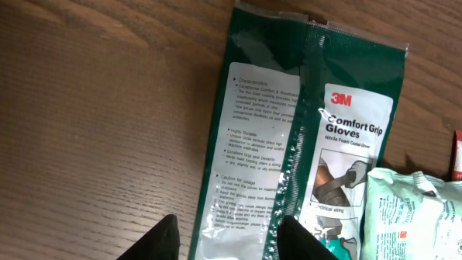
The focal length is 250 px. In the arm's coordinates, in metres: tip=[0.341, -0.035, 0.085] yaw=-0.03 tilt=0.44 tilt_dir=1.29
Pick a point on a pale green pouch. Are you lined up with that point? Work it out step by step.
Pale green pouch: pixel (415, 244)
Going straight down, the gripper lands at: (210, 183)
Offset right in the image ≈ 0.151 m
Offset up in the image ≈ -0.044 m
Image right, in the arm's axes = (cos(yaw), sin(yaw)) = (cos(-0.03), sin(-0.03)) = (1.000, -0.030)
Image up, in the arm's axes = (-sin(yaw), cos(yaw)) = (0.030, 1.000)
Move = offset right × image right + offset up × image up = 0.151 × (1.000, -0.030) + (-0.044) × (0.030, 1.000) = (0.150, -0.049) m
New position = tip + move = (0.341, -0.035) + (0.150, -0.049) = (0.491, -0.084) m
Length of the move = √(0.150² + (-0.049)²) = 0.158 m
Lined up (within 0.02 m)? 0.158 ≥ 0.02, so no
